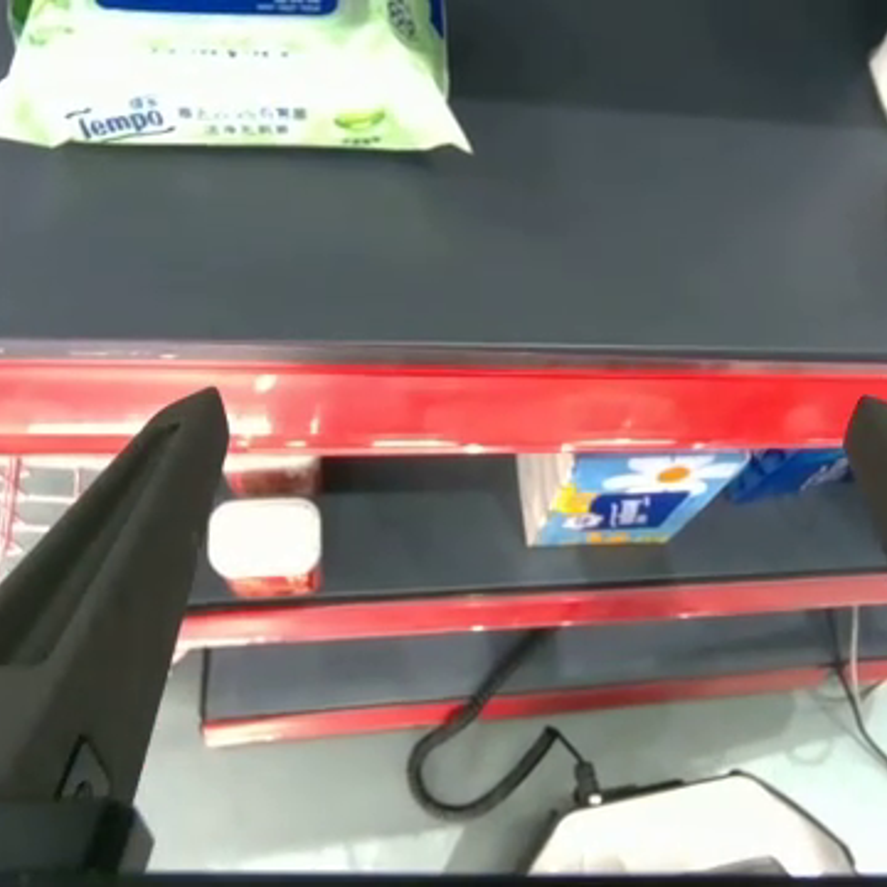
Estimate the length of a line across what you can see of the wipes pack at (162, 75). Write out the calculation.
True size ≈ 17.5 cm
Edge pixels: (8, 75), (447, 75)
Size in pixels = 447 − 8 = 439 px
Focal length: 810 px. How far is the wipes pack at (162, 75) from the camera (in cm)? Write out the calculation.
Distance = focal length × true size ÷ size in pixels = 810 × 17.5 ÷ 439 = 32.3 cm
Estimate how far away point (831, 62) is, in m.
0.442
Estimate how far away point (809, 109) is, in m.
0.425
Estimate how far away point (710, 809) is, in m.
1.075
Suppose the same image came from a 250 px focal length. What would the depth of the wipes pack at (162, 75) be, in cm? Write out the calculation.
Distance = focal length × true size ÷ size in pixels = 250 × 17.5 ÷ 439 = 10.0 cm
